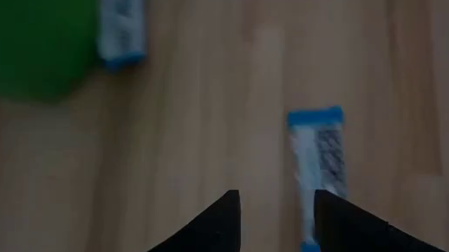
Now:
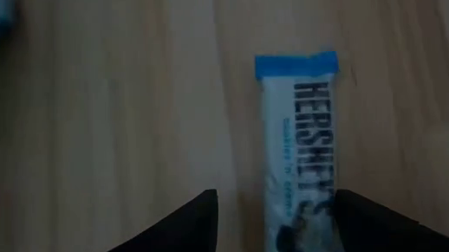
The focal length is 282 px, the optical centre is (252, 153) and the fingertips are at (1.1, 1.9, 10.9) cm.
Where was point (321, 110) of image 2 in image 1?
[335, 147]
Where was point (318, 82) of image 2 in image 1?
[331, 129]
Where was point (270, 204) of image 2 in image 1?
[305, 210]
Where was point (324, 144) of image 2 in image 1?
[339, 168]
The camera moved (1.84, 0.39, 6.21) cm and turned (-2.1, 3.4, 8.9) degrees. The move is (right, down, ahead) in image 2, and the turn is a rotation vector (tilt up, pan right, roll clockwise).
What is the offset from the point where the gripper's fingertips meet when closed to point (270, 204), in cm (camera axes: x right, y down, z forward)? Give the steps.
In image 1: (305, 210)
Lens distortion: small
Without the rotation = (305, 210) rotated by (2.1, -3.4, -8.9) degrees = (295, 191)
Disparity in x = 295 - 270 = 25 px
Pixels from centre = 295 - 252 = 43 px
Depth = (focal length * move right - pixels from centre * move ahead) / disparity = (282 * 1.84 - 43 * 6.21) / 25 = (518.88 - 267.03) / 25 = 251.85 / 25 = 10.1 cm
Right of the camera = (x - centre x) * depth / focal length = (270 - 252) * 10.1 / 282 = 0.6 cm
Down from the camera = (y - centre y) * depth / focal length = (204 - 153) * 10.1 / 282 = 1.8 cm
From the fingertips = (right, down, depth) - fingertips = (0.6, 1.8, 10.1) - (1.1, 1.9, 10.9) = (-0.5, -0.1, -0.8) cm
Between the fingers? yes
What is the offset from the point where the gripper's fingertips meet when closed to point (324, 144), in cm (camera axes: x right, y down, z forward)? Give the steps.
In image 1: (339, 168)
Lens distortion: small
Without the rotation = (339, 168) rotated by (2.1, -3.4, -8.9) degrees = (321, 145)
Disparity in x = 321 - 324 = -3 px, too small to triangulate
Depth by eye ≈ 10.8 cm
Right of the camera = (x - centre x) * depth / focal length = (324 - 252) * 10.8 / 282 = 2.8 cm
Down from the camera = (y - centre y) * depth / focal length = (144 - 153) * 10.8 / 282 = -0.3 cm
From the fingertips = (right, down, depth) - fingertips = (2.8, -0.3, 10.8) - (1.1, 1.9, 10.9) = (1.7, -2.2, -0.1) cm
Between the fingers? no
